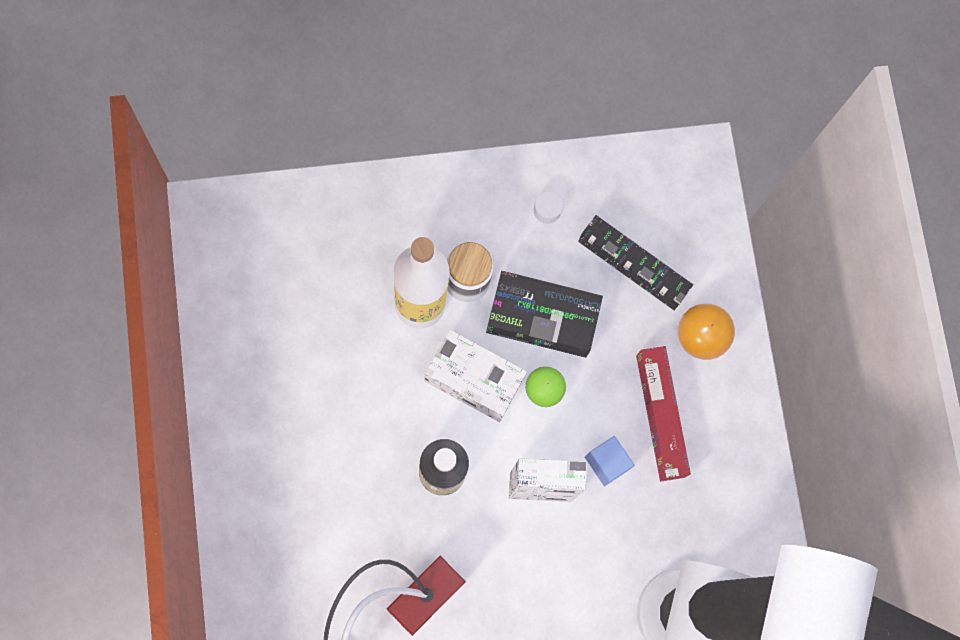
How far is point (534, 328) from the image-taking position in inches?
79.48

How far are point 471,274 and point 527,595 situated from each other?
0.466 meters

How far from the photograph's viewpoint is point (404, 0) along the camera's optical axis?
115.05 inches

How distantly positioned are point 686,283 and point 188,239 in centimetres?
74.6

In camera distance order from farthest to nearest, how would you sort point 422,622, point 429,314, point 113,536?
point 113,536
point 429,314
point 422,622

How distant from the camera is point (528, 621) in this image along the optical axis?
1974 millimetres

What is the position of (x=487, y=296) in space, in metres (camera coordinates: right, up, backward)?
(0.011, 0.035, -2.079)

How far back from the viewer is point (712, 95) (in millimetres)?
2911

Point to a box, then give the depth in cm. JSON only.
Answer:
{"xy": [544, 314], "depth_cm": 202.4}

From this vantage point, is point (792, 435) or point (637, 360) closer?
point (637, 360)

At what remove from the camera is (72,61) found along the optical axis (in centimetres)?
285.2

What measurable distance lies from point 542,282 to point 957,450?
62.8cm

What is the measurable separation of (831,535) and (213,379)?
1.168m

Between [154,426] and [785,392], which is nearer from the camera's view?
[154,426]

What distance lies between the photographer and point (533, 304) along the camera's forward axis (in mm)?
2027

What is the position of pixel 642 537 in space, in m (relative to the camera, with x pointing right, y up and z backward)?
(0.236, -0.316, -2.010)

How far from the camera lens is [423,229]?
2.098 m

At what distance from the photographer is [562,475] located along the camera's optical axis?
72.82 inches
